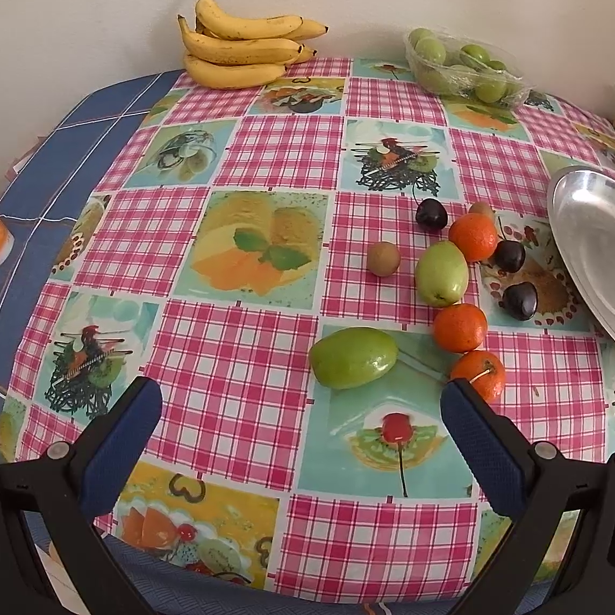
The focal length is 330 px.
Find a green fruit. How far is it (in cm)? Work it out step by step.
Location: (353, 357)
Endpoints: (312, 371), (395, 341)
Apparent size = sqrt((395 - 312)^2 + (371 - 341)^2) = 88 px
Physical size: about 5.5 cm
Distance from the camera = focal length * physical size / apparent size = 330 * 5.5 / 88 = 20.6 cm
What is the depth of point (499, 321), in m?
0.22
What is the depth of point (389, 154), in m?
0.32
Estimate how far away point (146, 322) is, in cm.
24.8
